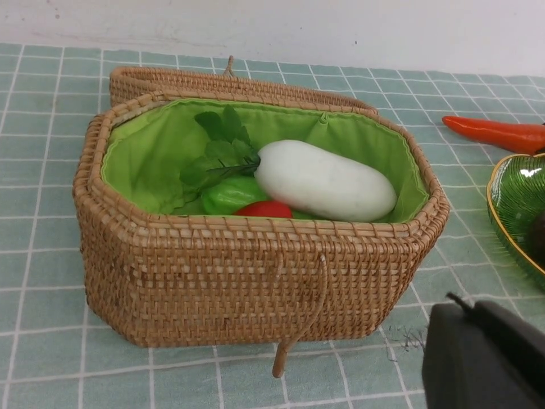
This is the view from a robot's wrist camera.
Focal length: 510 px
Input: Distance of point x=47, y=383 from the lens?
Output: 36.3 cm.
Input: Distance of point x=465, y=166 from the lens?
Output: 67.2 cm.
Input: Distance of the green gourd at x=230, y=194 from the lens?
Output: 41.4 cm.
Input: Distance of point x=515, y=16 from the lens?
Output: 80.8 cm.
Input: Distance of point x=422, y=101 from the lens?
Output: 78.1 cm.
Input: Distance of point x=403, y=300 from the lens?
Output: 48.7 cm.
